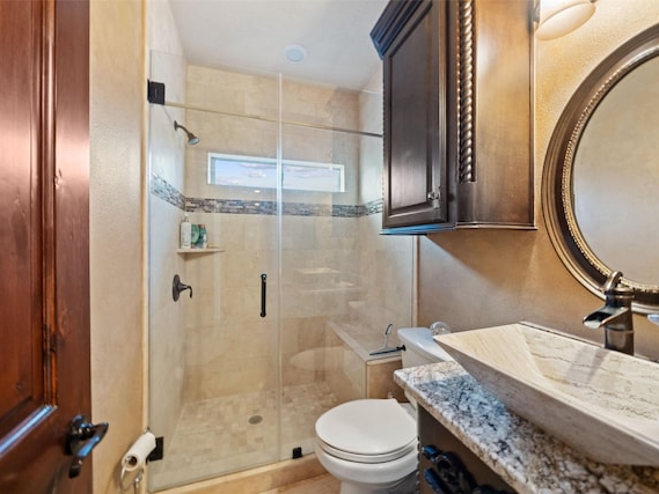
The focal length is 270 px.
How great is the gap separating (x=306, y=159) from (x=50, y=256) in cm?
199

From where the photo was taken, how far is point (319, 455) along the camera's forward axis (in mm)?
1214

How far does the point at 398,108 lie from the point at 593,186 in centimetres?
80

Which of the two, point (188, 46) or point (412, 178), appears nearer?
point (412, 178)

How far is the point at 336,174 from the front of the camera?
7.79 feet

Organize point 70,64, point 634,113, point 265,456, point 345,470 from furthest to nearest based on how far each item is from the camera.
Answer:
point 265,456 > point 345,470 > point 634,113 > point 70,64

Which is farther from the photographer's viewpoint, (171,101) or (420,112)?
(171,101)

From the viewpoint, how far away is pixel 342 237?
2366 millimetres

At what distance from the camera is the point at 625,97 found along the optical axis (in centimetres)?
81

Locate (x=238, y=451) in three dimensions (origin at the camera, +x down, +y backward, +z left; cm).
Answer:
(126, -166, 57)

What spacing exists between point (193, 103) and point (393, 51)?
1.54 m

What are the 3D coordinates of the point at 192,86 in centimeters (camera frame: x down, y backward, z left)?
(-125, -209, 107)

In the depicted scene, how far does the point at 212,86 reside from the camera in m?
2.09

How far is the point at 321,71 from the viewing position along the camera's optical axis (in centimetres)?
222

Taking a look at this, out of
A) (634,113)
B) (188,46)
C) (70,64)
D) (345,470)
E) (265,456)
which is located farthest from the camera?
(188,46)

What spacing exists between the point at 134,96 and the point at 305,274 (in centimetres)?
156

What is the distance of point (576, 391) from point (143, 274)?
5.58ft

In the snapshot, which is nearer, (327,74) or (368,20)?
(368,20)

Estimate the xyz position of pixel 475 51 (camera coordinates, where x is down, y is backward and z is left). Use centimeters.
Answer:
(-67, -94, -49)

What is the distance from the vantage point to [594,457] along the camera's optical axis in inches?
19.1

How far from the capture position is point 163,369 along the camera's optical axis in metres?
1.62

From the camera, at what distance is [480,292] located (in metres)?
1.28

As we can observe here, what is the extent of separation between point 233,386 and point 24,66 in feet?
7.48
